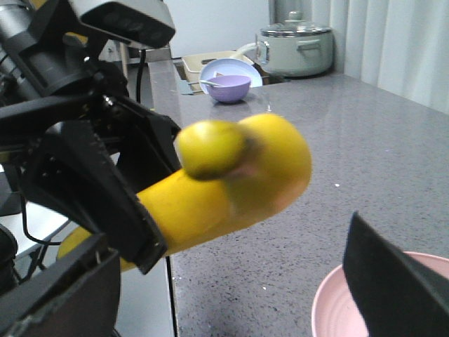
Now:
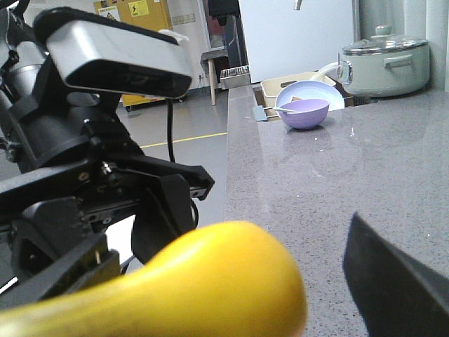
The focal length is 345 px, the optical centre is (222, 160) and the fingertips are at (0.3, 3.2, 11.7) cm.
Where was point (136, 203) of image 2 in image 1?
[122, 140]
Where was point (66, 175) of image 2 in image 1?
[73, 105]
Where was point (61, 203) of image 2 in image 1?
[79, 125]
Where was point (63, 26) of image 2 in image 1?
out of view
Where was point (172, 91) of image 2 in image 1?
[156, 42]
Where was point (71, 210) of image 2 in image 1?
[87, 131]
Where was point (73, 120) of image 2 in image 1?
[70, 57]
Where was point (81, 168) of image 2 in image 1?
[85, 99]
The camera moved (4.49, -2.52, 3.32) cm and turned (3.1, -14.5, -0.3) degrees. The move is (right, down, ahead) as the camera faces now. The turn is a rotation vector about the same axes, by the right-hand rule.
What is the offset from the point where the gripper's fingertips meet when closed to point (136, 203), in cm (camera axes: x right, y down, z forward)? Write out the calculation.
Match in image 1: (122, 140)
Lens distortion: small
With the camera's turn undone = (122, 140) rotated by (-3.1, 14.5, 0.3) degrees = (212, 159)
Disparity in x = 212 - 136 = 76 px
Pixels from centre = 212 - 222 = -10 px
Depth = (focal length × move right - pixels from centre × move ahead) / disparity = (345 × 4.49 - (-10) × 3.32) / 76 = (1549.05 - (-33.2)) / 76 = 1582.25 / 76 = 20.8 cm
Right of the camera = (x - centre x) × depth / focal length = (136 - 222) × 20.8 / 345 = -5.2 cm
Down from the camera = (y - centre y) × depth / focal length = (203 - 160) × 20.8 / 345 = 2.6 cm
Offset = (right, down, depth) - fingertips = (-5.2, 2.6, 20.8) - (0.3, 3.2, 11.7) = (-5.5, -0.6, 9.1) cm
Would closing now pinch that exact spot? no
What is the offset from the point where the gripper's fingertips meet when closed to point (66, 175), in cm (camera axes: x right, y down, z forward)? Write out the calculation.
Match in image 1: (73, 105)
Lens distortion: small
With the camera's turn undone = (73, 105) rotated by (-3.1, 14.5, 0.3) degrees = (169, 127)
Disparity in x = 169 - 66 = 103 px
Pixels from centre = 169 - 222 = -53 px
Depth = (focal length × move right - pixels from centre × move ahead) / disparity = (345 × 4.49 - (-53) × 3.32) / 103 = (1549.05 - (-175.96)) / 103 = 1725.01 / 103 = 16.7 cm
Right of the camera = (x - centre x) × depth / focal length = (66 - 222) × 16.7 / 345 = -7.6 cm
Down from the camera = (y - centre y) × depth / focal length = (175 - 160) × 16.7 / 345 = 0.7 cm
Offset = (right, down, depth) - fingertips = (-7.6, 0.7, 16.7) - (0.3, 3.2, 11.7) = (-7.9, -2.5, 5.0) cm
Would closing now pinch that exact spot? no
